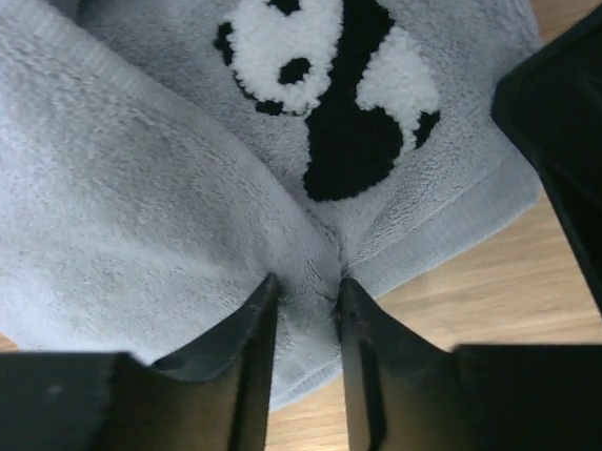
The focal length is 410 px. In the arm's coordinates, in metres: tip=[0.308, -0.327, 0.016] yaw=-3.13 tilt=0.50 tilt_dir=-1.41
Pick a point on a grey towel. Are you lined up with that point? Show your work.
Grey towel: pixel (192, 139)
Where the gripper would land: (311, 287)
Error right in the image ≈ -0.032 m
Error up in the image ≈ 0.054 m
Image right, in the arm's axes = (cos(yaw), sin(yaw)) = (cos(-3.13), sin(-3.13)) = (-1.000, -0.012)
Image up, in the arm's axes = (-sin(yaw), cos(yaw)) = (0.012, -1.000)
Move = error right × image right + error up × image up = -0.032 × (-1.000, -0.012) + 0.054 × (0.012, -1.000) = (0.033, -0.054) m
Target = tip + move = (0.308, -0.327) + (0.033, -0.054) = (0.341, -0.381) m
Distance to move = √(0.033² + (-0.054)²) = 0.063 m
Lined up (within 0.02 m)? 0.063 ≥ 0.02, so no
